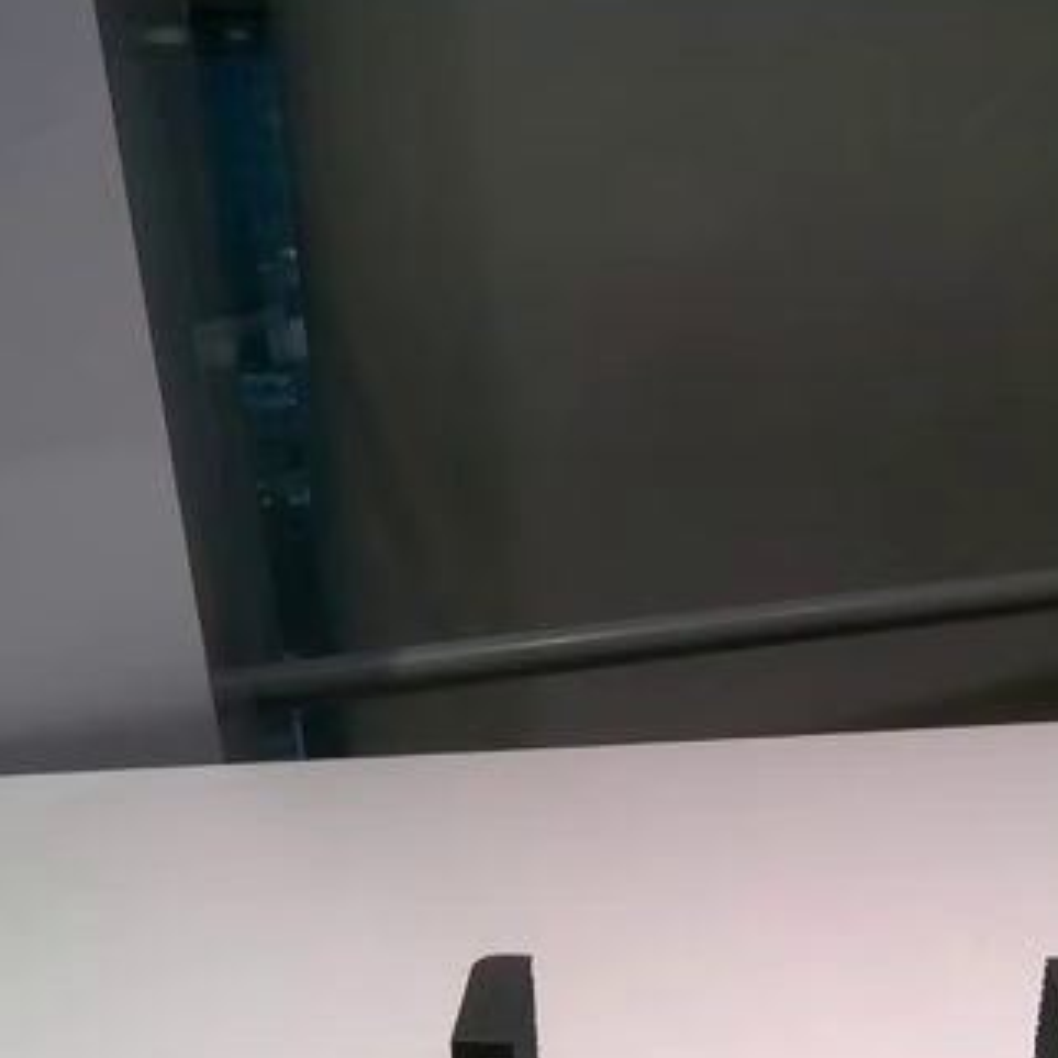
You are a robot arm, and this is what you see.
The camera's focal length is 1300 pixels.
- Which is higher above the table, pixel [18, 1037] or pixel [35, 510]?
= pixel [35, 510]
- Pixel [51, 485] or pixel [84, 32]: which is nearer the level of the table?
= pixel [51, 485]
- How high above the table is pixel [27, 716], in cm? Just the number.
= 1.6
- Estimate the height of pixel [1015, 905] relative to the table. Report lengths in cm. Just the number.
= 0.0
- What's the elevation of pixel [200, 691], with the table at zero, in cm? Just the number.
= 2.0
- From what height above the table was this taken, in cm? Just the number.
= 20.0
